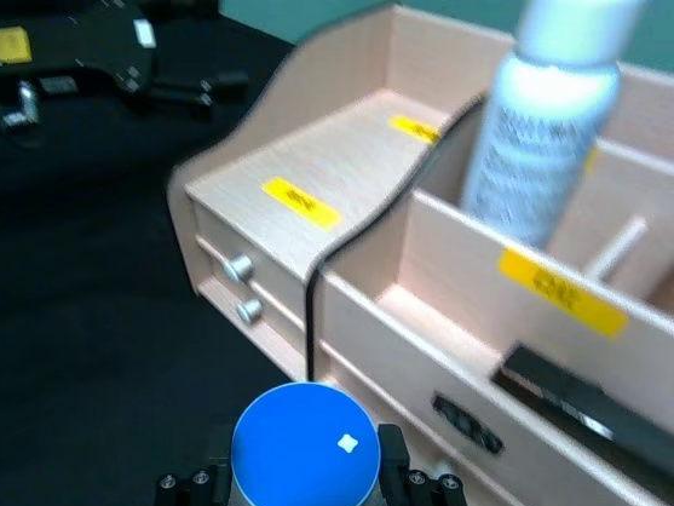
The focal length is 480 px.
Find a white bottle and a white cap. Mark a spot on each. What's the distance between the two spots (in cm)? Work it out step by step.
White bottle: at (554, 93), depth ~ 16.5 cm
White cap: at (579, 33), depth ~ 15.3 cm
Difference across the image ~ 1.5 cm
Depth difference = 16.5 - 15.3 = 1.2 cm
Total distance = sqrt(difference across the image**2 + depth difference**2) = sqrt(1.5**2 + 1.2**2) = 1.9 cm
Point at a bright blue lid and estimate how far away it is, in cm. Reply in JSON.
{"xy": [304, 453], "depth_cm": 15.0}
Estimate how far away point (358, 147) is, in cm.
28.9
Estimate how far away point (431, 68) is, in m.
0.303
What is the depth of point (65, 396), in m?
0.276
